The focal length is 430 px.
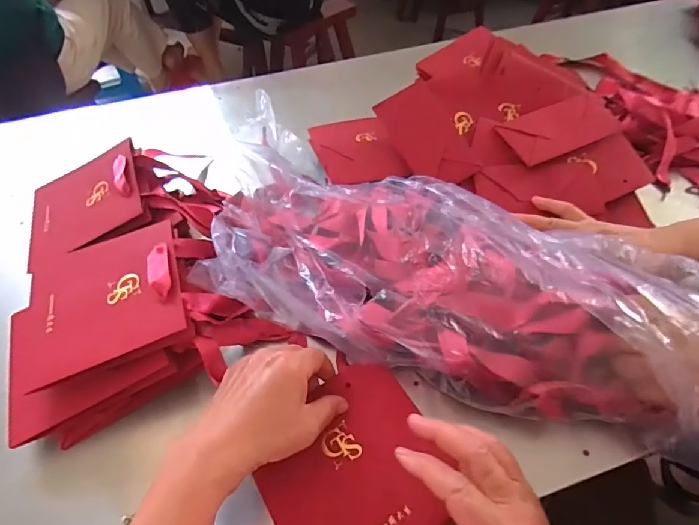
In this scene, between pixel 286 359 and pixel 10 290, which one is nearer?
pixel 286 359

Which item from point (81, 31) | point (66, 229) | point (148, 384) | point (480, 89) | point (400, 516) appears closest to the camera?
point (400, 516)

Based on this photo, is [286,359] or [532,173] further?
[532,173]

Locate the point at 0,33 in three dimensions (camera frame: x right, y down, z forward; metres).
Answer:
(-0.955, -0.624, 1.181)

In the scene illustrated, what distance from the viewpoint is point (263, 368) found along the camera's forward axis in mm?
322

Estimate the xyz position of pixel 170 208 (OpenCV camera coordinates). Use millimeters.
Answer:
(-200, -60, 483)

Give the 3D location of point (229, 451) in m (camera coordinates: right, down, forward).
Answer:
(-0.079, 0.124, 0.284)

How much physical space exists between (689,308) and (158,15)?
244.7 cm

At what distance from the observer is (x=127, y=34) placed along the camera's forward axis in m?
1.47

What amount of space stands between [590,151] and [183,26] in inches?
61.58

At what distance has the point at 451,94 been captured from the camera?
54.5cm

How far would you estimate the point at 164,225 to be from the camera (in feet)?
1.45

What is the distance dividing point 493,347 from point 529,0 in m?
2.45

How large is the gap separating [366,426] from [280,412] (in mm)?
90

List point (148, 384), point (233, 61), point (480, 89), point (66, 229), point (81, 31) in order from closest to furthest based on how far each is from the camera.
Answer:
point (148, 384) < point (66, 229) < point (480, 89) < point (81, 31) < point (233, 61)

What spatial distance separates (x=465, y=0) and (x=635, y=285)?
2438 millimetres

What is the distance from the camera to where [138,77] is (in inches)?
87.04

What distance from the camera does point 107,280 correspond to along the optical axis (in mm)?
410

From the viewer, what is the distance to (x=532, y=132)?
0.52m

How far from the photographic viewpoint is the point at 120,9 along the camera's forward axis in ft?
4.64

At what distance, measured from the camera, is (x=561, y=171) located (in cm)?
50.4

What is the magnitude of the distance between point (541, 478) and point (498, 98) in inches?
17.31
